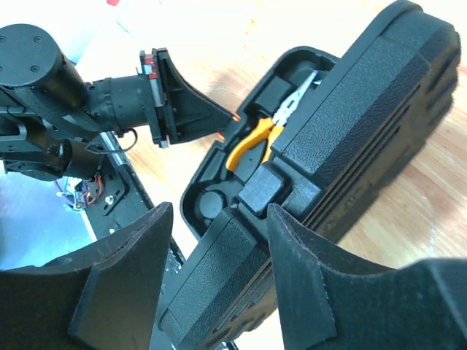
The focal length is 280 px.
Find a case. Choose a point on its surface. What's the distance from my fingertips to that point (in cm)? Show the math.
Where the fingertips would meet: at (219, 210), depth ≈ 14.9 cm
Case: at (357, 127), depth ≈ 14.6 cm
Forward = object depth − fingertip depth = 14.6 − 14.9 = -0.3 cm
Right of the fingertips ≈ 7.2 cm
Down from the fingertips ≈ -4.3 cm
Total distance = √(forward² + right² + down²) = √((-0.3)² + 7.2² + (-4.3)²) = 8.4 cm
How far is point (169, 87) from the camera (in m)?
0.31
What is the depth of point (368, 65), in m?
0.15
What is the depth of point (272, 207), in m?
0.14
